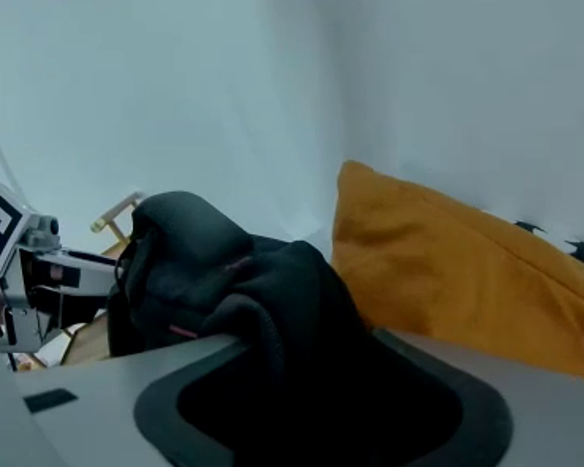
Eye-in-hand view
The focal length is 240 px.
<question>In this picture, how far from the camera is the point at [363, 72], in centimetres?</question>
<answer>29.0 cm</answer>
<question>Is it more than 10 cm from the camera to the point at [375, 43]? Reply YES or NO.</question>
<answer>YES</answer>
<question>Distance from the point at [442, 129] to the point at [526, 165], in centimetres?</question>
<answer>10.3 cm</answer>
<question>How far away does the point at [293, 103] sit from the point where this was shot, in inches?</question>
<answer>20.9 in</answer>
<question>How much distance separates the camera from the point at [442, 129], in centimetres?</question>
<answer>22.9 cm</answer>
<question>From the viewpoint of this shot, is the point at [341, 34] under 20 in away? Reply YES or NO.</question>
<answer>YES</answer>
